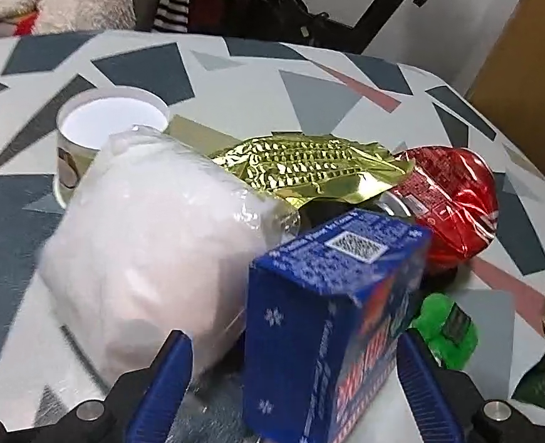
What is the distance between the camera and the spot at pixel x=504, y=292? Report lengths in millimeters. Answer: 272 millimeters
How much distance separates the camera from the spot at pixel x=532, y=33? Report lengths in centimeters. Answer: 49.0 centimeters
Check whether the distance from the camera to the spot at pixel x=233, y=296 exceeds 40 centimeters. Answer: no
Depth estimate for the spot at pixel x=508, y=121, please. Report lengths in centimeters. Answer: 60.2 centimeters
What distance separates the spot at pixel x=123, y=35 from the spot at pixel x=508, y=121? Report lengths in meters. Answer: 0.650 meters
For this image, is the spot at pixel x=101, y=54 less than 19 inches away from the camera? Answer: yes
